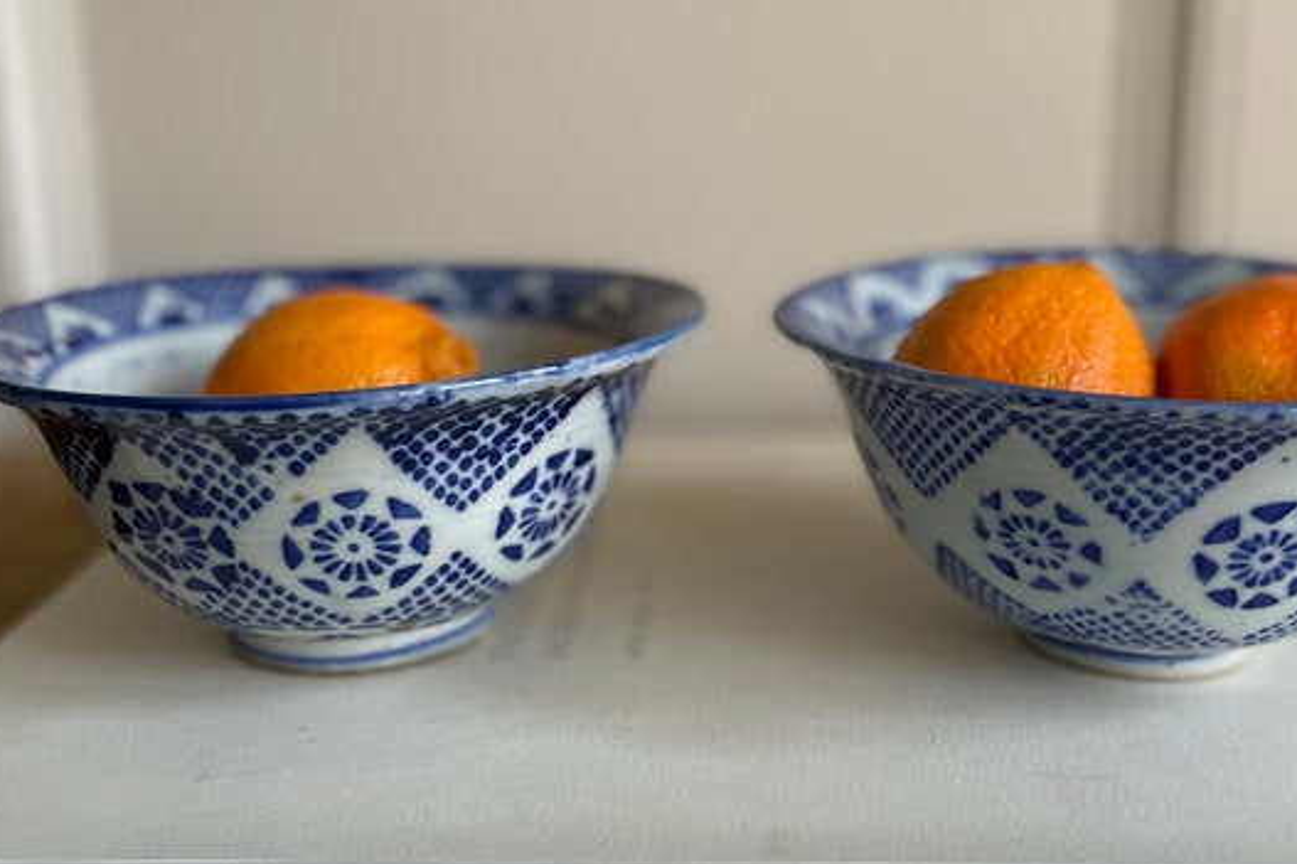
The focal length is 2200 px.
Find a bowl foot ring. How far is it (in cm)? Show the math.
Location: (363, 646)
Edges: (244, 658), (488, 626)
Span in the image = √((488 − 244)² + (658 − 626)²) = 246 px
Actual span ≈ 5.7 cm
Distance = focal length × actual span ÷ span in the image = 2200 × 5.7 ÷ 246 = 51.0 cm
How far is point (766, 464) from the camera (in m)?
0.669
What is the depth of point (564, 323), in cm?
57.6
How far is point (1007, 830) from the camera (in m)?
0.443
